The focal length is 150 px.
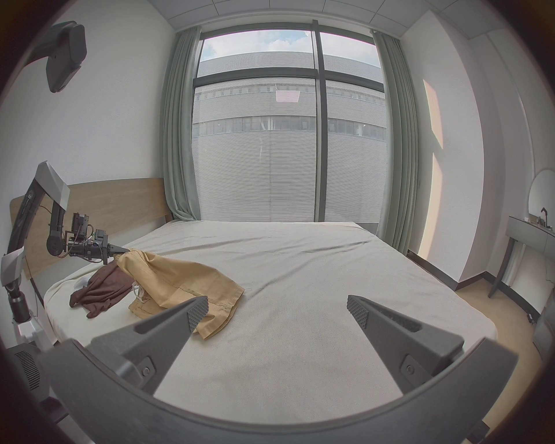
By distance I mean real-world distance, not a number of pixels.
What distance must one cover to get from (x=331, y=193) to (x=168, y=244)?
147.7 centimetres

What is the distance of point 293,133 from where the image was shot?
55.92 inches

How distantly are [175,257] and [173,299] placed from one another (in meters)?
0.438

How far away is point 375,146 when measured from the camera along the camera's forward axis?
1.319 m

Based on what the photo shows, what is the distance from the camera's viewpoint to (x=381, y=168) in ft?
4.493

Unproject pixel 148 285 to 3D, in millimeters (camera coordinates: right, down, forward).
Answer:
(-397, 193, 353)

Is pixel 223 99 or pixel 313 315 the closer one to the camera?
pixel 313 315

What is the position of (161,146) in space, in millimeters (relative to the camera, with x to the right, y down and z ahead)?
(-1205, -796, 1216)

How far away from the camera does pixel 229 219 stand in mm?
1620

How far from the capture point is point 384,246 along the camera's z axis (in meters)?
0.880

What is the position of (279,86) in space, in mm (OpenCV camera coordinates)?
(23, -1473, 1283)

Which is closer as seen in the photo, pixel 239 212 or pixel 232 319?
pixel 232 319

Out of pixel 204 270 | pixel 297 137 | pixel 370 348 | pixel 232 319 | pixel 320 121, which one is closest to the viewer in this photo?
pixel 370 348

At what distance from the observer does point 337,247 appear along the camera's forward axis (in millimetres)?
890

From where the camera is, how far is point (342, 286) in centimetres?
52.5

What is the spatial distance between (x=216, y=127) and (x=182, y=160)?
0.520 meters

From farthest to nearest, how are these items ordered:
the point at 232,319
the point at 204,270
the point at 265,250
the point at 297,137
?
the point at 297,137 → the point at 265,250 → the point at 204,270 → the point at 232,319

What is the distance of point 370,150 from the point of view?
1333mm

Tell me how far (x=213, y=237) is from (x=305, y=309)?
0.835m

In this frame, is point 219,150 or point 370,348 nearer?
point 370,348

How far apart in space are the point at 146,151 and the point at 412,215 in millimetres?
2820

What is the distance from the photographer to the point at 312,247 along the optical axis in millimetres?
893

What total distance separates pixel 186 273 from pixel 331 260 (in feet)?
2.149
